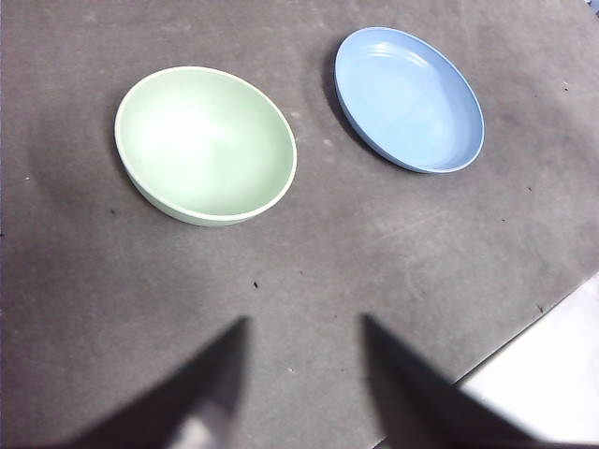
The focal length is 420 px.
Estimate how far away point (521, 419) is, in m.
0.397
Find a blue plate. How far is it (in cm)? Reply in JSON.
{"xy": [409, 99], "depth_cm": 51.5}
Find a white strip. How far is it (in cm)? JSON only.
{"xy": [551, 375], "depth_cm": 43.3}
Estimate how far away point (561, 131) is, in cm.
62.8
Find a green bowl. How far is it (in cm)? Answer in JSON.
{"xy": [206, 143], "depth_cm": 37.4}
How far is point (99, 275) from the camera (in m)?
0.306
